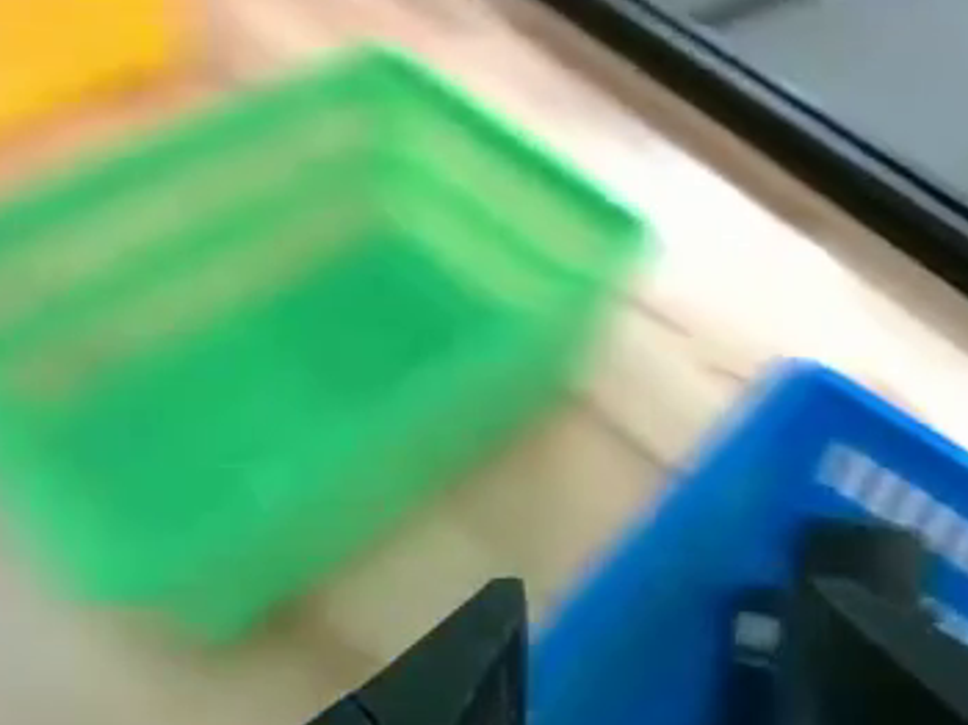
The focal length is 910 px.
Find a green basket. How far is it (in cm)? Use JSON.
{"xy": [222, 338], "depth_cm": 26.4}
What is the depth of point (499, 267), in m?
0.276
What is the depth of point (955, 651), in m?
0.088
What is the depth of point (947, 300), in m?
0.304
